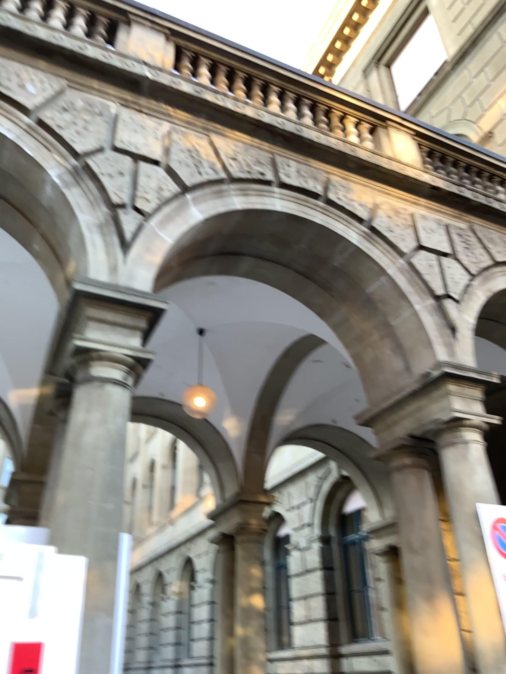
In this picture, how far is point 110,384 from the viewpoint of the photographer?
11.2ft

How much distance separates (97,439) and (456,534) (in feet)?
9.20

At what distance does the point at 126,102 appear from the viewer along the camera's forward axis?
4.71 metres

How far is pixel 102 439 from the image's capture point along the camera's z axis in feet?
10.6

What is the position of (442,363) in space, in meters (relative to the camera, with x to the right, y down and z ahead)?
(1.65, 0.29, 4.91)

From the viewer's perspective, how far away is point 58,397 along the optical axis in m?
3.94

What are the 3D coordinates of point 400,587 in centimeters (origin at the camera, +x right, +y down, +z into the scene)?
(128, 221, 488)

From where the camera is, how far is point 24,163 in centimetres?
417

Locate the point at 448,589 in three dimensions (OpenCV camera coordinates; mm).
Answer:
(1482, 1964, 4281)

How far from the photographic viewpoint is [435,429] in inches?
187

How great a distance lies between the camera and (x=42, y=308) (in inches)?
175

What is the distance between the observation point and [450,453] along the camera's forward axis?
4.52 m

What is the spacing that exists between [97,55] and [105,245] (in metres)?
1.69

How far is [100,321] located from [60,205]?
42.6 inches

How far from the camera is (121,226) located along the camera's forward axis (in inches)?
161

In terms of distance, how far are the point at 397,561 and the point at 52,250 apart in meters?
3.95
